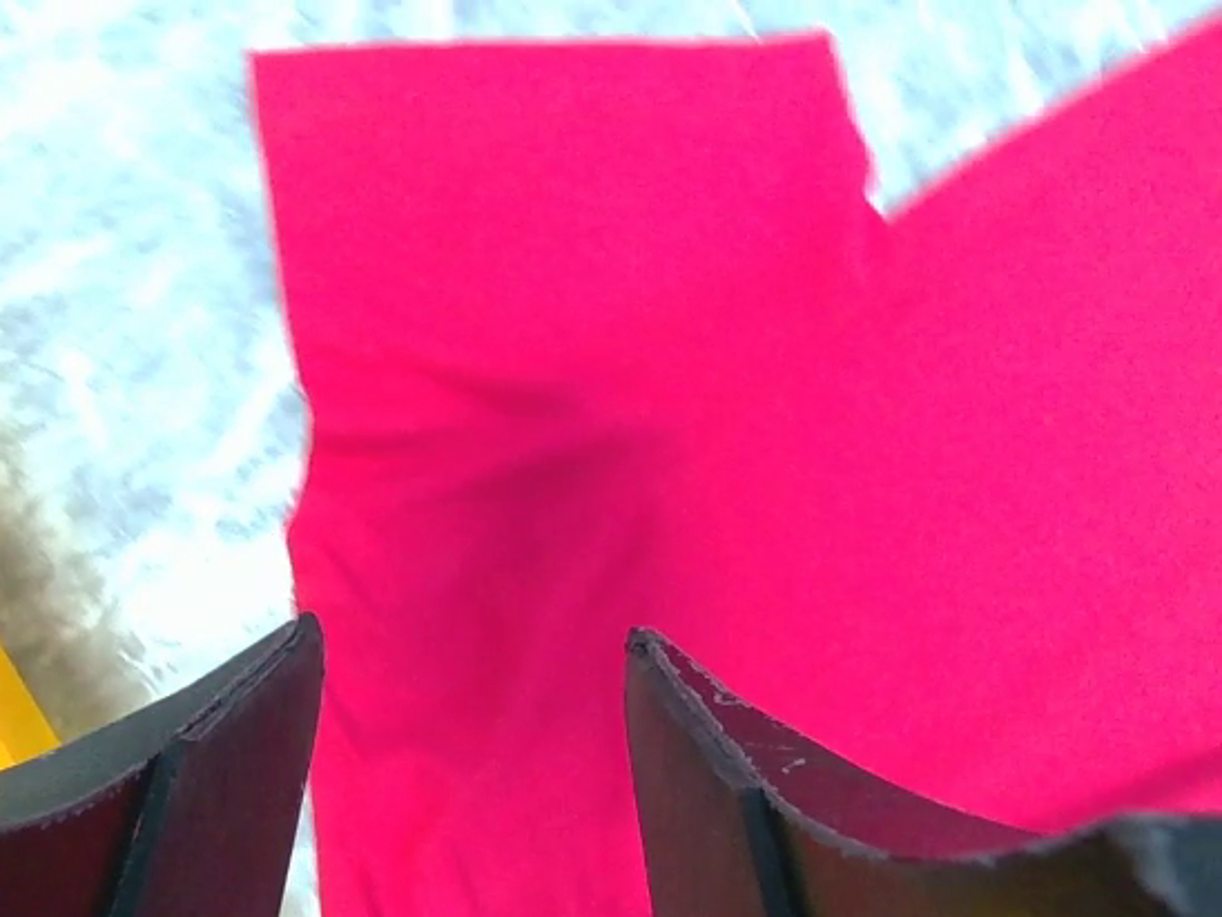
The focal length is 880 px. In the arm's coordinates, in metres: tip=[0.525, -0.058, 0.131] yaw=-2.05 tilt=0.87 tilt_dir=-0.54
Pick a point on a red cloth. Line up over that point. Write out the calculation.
Red cloth: at (634, 378)
Where the gripper would land: (459, 597)
Offset right in the image: about 0.051 m
Offset up in the image: about 0.065 m
Image right, in the arm's axes = (cos(yaw), sin(yaw)) = (cos(-2.05), sin(-2.05)) = (-0.461, -0.887)
Image up, in the arm's axes = (-sin(yaw), cos(yaw)) = (0.887, -0.461)
Move = offset right * image right + offset up * image up = 0.051 * (-0.461, -0.887) + 0.065 * (0.887, -0.461) = (0.034, -0.075) m
Goal = tip + move = (0.525, -0.058) + (0.034, -0.075) = (0.559, -0.133) m
Length of the move = sqrt(0.034^2 + (-0.075)^2) = 0.082 m
Lined up before moving (within 0.02 m)? 0.082 >= 0.02, so no
